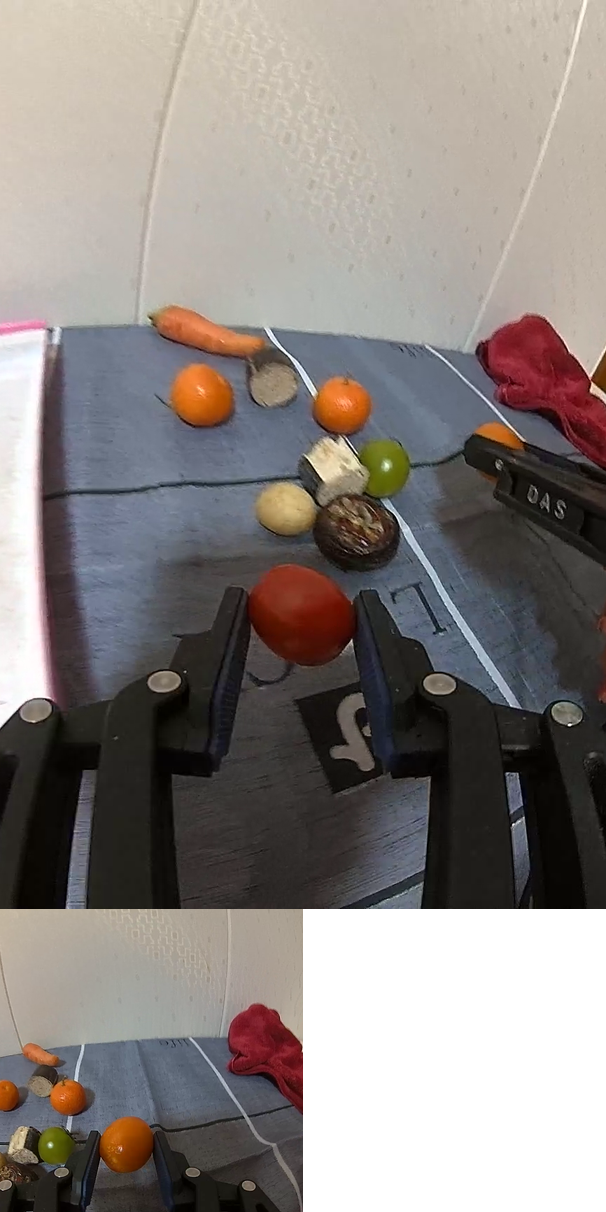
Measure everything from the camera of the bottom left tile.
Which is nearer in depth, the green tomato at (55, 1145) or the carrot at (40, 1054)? green tomato
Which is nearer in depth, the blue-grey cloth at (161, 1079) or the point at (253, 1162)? point at (253, 1162)
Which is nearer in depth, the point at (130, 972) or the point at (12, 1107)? point at (12, 1107)
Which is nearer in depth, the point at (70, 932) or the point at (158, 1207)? point at (158, 1207)
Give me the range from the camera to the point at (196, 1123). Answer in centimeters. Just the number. 18.6
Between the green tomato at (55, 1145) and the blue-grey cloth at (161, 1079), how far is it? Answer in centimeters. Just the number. 15.6
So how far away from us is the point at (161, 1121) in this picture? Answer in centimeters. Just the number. 18.2
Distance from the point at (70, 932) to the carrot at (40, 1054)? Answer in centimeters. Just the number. 20.7
